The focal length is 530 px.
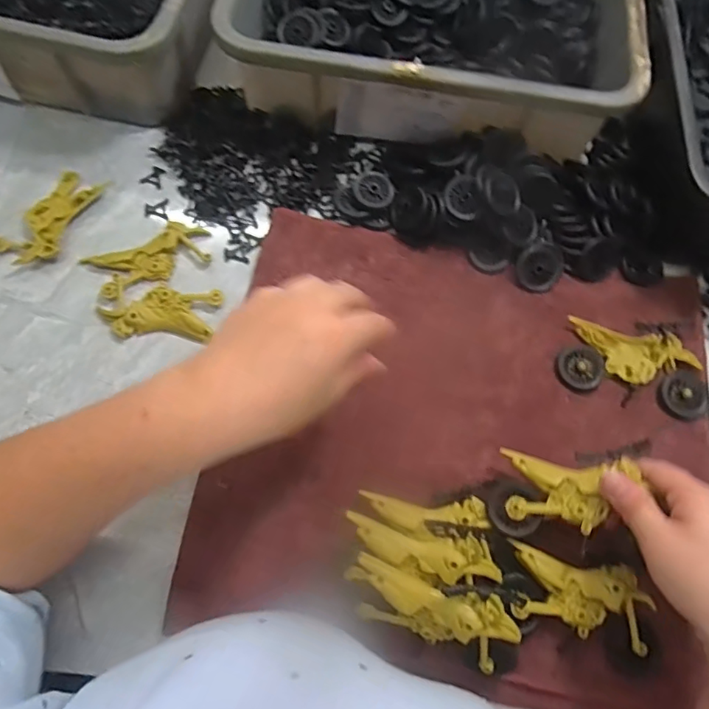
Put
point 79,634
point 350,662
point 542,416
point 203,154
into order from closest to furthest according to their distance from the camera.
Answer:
point 350,662 → point 79,634 → point 542,416 → point 203,154

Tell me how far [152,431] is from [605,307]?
1.243 ft

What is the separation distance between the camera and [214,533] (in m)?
0.382

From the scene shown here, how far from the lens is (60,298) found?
440 millimetres

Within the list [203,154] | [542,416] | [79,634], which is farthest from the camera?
[203,154]

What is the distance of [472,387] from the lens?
0.421 metres

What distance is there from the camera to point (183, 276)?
45.5 cm

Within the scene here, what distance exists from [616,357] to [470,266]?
14.3cm

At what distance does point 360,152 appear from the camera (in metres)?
0.511

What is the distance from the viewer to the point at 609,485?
0.346 m

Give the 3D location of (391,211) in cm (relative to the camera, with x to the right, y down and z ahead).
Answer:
(3.3, -12.9, 47.6)

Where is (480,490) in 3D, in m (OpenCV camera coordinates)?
(0.091, 0.098, 0.382)

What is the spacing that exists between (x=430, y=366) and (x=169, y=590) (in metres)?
0.250

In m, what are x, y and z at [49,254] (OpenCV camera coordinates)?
(-0.258, -0.084, 0.448)

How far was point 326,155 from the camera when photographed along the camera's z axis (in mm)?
507

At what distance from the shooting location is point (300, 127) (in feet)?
1.652

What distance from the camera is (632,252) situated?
1.555 ft

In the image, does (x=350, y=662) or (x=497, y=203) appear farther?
(x=497, y=203)

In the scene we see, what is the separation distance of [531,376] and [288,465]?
207 millimetres

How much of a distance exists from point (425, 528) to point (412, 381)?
11.2 centimetres

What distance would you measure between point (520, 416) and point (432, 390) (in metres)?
0.071

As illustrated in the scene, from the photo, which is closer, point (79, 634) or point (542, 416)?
point (79, 634)
